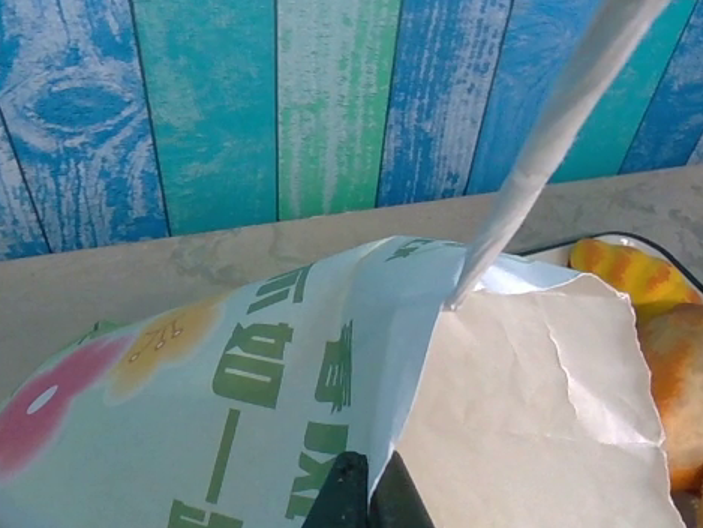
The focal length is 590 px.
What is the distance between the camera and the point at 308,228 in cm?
51.3

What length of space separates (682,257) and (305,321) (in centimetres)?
49.4

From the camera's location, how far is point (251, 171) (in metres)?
0.50

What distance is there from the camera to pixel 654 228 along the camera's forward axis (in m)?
0.56

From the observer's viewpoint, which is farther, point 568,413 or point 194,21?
point 194,21

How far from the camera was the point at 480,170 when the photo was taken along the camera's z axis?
0.57 meters

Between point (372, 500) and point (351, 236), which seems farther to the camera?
point (351, 236)

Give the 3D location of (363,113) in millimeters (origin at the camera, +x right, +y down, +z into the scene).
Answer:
(10, -125, 492)

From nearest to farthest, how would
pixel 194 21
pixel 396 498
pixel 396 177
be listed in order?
pixel 396 498 < pixel 194 21 < pixel 396 177

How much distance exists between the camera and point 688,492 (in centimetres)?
34.7

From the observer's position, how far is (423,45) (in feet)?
1.53

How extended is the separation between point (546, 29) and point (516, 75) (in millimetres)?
43

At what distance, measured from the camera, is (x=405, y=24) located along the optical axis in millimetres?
451

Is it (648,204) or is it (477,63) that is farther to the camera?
(648,204)

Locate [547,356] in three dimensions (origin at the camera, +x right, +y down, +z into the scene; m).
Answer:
(0.053, 0.025, 0.155)

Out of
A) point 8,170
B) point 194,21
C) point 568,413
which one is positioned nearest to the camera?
point 568,413

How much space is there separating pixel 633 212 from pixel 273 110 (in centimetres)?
36.2

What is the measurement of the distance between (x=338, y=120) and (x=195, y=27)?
13.4 cm

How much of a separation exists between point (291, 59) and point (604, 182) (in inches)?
13.96

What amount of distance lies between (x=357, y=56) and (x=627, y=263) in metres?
0.27

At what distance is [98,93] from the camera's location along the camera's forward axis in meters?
0.41

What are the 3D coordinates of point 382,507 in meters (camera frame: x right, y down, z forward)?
(0.004, 0.030, 0.071)

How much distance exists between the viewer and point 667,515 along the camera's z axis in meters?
0.17
